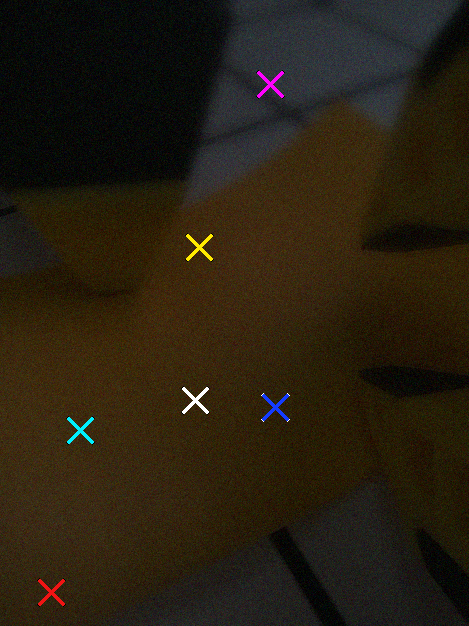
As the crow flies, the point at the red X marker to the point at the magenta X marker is 20 centimetres.
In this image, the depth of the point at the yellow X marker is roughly 12 centimetres.
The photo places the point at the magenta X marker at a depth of 18 centimetres.
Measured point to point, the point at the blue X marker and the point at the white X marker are 2 centimetres apart.
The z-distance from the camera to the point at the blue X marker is 9 centimetres.
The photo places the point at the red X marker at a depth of 7 centimetres.
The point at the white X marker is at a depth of 9 centimetres.
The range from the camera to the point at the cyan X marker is 9 centimetres.
